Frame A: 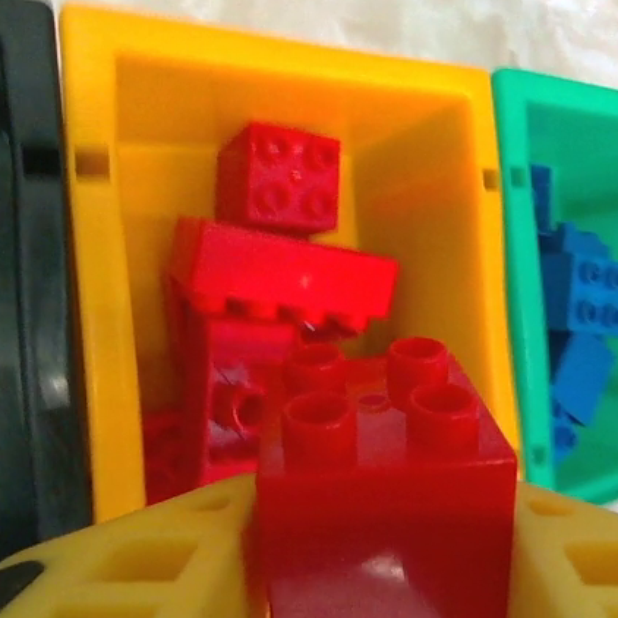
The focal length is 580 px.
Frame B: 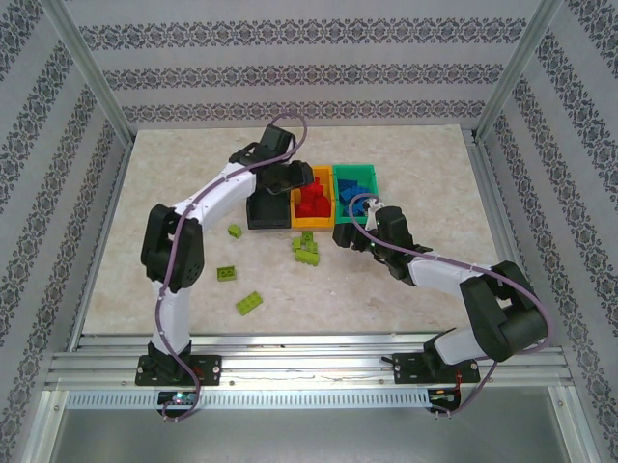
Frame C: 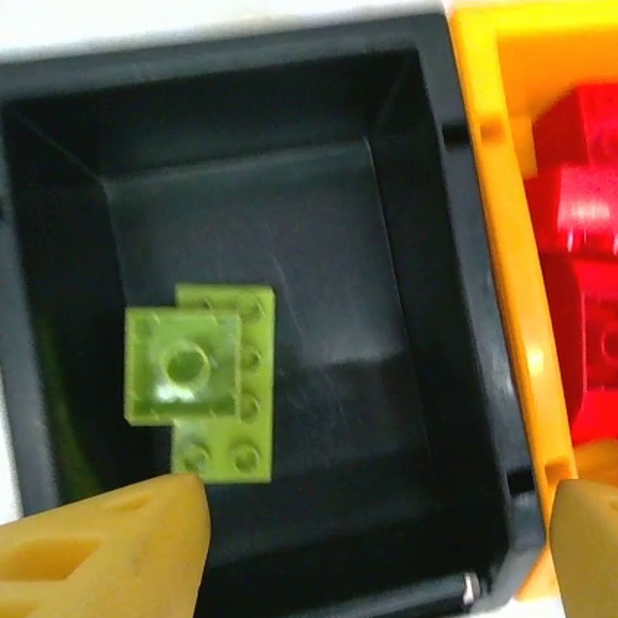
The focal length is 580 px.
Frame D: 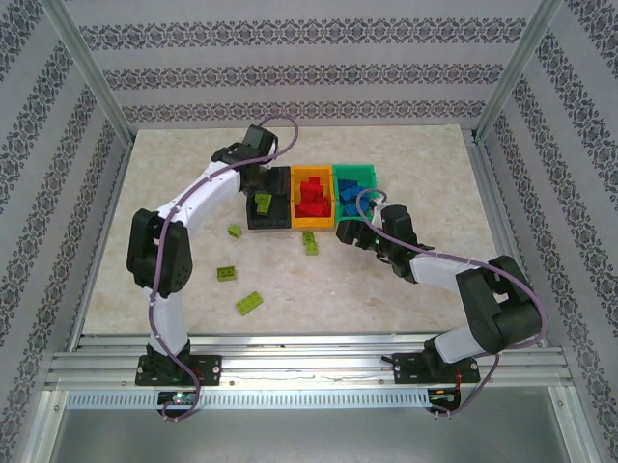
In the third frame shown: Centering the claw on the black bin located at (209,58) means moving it 0.041 m left and 0.063 m up.
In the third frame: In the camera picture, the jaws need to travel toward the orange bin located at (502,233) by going up.
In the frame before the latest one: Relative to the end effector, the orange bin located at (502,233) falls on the right.
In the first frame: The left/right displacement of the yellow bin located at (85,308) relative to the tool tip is 0.062 m left.
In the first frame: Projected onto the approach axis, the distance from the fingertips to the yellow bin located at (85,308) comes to 0.038 m.
